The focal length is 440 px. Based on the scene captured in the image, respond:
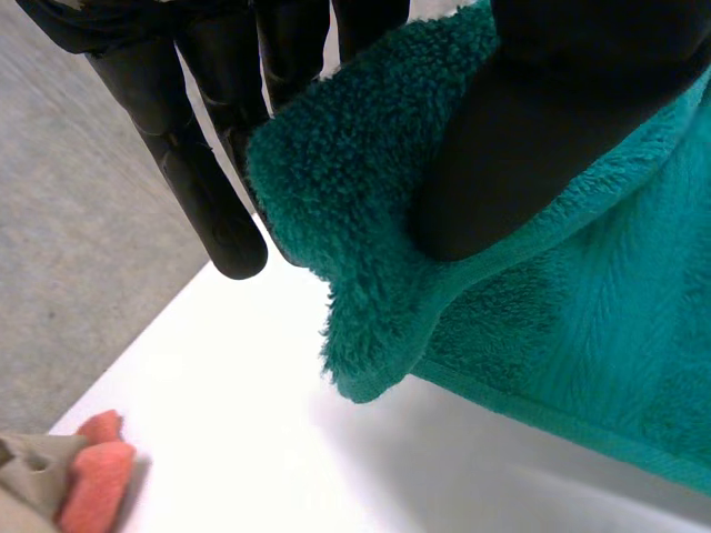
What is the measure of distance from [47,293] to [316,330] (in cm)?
41.8

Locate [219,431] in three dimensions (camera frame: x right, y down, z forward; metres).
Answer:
(-0.101, 0.119, 0.319)

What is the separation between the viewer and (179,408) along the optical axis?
381 mm

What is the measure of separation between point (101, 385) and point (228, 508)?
1.308ft

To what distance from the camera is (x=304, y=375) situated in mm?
306

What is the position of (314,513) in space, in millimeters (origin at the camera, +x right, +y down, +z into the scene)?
(-21, 125, 223)

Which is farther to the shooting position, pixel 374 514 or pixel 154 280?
pixel 154 280

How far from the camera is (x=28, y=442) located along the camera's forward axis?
31.9 cm

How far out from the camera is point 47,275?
0.545m

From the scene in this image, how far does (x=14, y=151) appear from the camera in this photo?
514mm

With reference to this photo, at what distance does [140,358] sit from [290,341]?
29.8 centimetres

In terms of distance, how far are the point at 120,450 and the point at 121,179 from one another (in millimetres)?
391

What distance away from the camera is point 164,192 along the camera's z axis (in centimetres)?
61.3

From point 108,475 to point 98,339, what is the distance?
33.2cm

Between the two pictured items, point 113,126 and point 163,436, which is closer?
point 163,436

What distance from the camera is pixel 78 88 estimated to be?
21.30 inches

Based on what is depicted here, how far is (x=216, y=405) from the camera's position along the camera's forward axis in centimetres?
34.6

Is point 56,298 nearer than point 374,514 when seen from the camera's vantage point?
No

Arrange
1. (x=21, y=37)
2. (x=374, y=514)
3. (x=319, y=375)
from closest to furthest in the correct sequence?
1. (x=374, y=514)
2. (x=319, y=375)
3. (x=21, y=37)

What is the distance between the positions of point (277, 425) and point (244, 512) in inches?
2.12

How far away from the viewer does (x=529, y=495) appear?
184mm

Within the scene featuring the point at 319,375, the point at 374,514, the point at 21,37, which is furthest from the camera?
the point at 21,37

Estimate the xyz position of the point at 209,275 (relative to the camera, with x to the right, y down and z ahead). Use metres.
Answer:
(-0.204, 0.008, 0.603)
